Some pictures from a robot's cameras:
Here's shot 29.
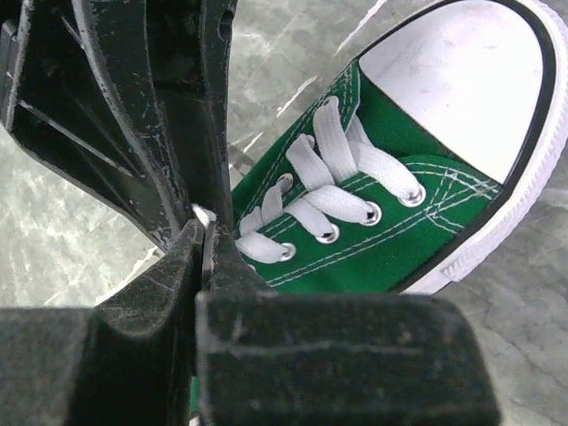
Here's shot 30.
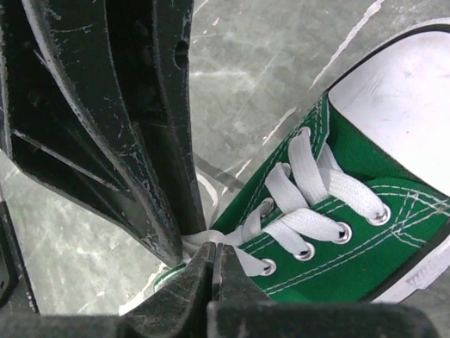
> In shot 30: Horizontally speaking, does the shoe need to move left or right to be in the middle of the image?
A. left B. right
A.
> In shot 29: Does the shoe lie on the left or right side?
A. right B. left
A.
